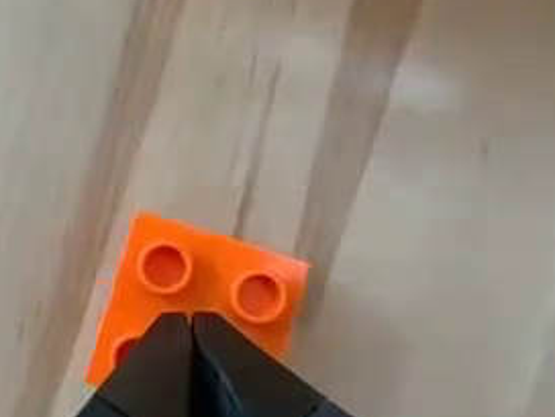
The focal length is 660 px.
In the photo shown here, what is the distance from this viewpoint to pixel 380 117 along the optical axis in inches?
4.80

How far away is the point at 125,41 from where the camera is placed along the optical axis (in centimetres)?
11.5

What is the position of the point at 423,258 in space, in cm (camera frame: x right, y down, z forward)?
(2.5, 0.9, 12.3)

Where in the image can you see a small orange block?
[203, 301]

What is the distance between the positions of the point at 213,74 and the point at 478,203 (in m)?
0.051

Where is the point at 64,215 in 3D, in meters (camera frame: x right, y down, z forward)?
(-0.038, 0.001, 0.113)

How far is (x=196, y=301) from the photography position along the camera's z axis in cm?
10.9

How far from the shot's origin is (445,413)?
0.124 meters

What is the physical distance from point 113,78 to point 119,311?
41 millimetres

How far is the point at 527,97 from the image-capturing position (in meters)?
0.126

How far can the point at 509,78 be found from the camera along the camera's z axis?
0.125 metres

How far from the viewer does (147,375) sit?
7.9 cm

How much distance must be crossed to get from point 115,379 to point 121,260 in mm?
34

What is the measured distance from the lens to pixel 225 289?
0.110m
